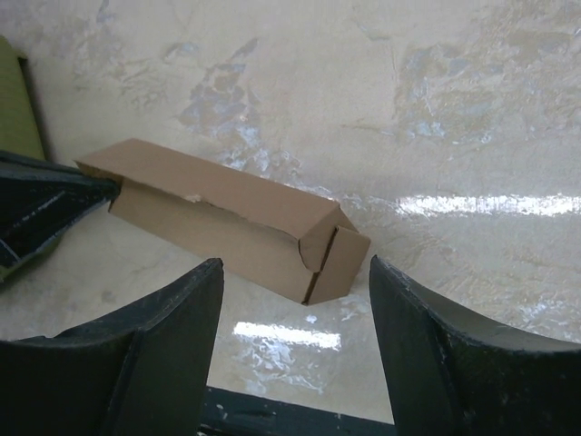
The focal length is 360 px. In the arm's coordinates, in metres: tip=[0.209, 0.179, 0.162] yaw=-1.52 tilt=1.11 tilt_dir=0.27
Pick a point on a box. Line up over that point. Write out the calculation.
Box: at (287, 258)
Going straight down, the gripper lands at: (374, 277)
Gap right in the image ≈ -0.030 m
Gap up in the image ≈ 0.009 m
Image right, in the arm's axes = (cos(yaw), sin(yaw)) = (cos(-1.52), sin(-1.52)) = (0.051, -0.999)
Image up, in the arm's axes = (-sin(yaw), cos(yaw)) = (0.999, 0.051)
Move = gap right × image right + gap up × image up = -0.030 × (0.051, -0.999) + 0.009 × (0.999, 0.051) = (0.007, 0.030) m
Target = tip + move = (0.209, 0.179) + (0.007, 0.030) = (0.216, 0.209) m
Distance to move = √(0.007² + 0.030²) = 0.031 m
Already lined up (within 0.02 m)? 0.031 ≥ 0.02, so no
